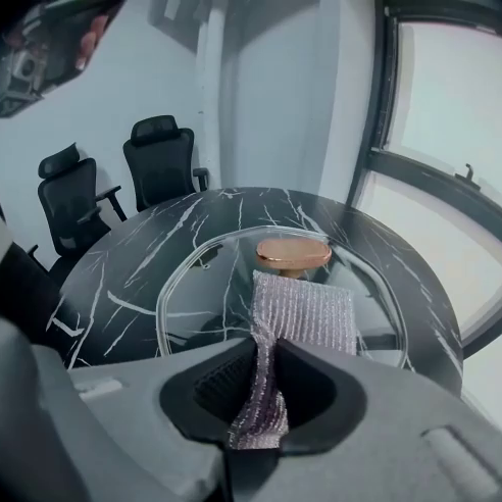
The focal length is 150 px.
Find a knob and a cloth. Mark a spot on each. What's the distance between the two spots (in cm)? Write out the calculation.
Knob: pixel (291, 252), depth: about 13.9 cm
Cloth: pixel (302, 311), depth: about 11.6 cm
Gap in the image plane: about 4.8 cm
Depth gap = 13.9 - 11.6 = 2.3 cm
Total distance = sqrt(gap in the image plane^2 + depth gap^2) = sqrt(4.8^2 + 2.3^2) = 5.3 cm
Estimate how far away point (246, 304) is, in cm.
17.5
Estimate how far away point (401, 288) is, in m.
0.20
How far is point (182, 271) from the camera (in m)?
0.21
